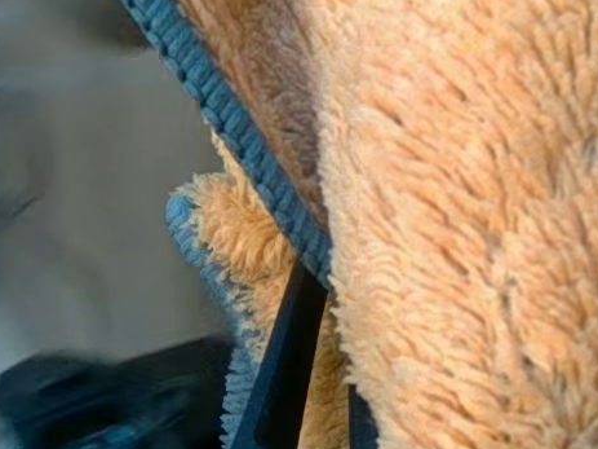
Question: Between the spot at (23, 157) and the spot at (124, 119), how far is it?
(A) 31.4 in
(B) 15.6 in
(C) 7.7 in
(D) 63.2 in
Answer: (B) 15.6 in

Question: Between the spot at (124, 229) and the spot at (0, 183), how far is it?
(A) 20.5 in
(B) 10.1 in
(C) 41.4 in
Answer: (A) 20.5 in

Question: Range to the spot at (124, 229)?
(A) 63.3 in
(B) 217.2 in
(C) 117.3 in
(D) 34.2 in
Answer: (D) 34.2 in

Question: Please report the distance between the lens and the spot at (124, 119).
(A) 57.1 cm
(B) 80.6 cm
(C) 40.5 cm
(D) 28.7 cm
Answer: (B) 80.6 cm

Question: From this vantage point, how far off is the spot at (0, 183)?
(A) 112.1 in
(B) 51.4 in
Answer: (B) 51.4 in

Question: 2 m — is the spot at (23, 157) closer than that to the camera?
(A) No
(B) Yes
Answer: (B) Yes

